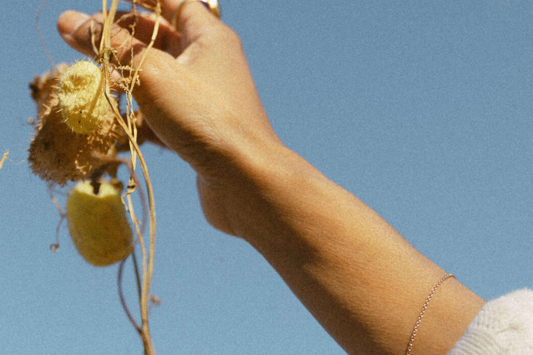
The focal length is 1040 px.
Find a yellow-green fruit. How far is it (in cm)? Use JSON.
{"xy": [98, 222], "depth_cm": 57.3}
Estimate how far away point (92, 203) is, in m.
0.574
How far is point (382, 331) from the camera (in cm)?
46.8
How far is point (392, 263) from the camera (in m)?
0.482
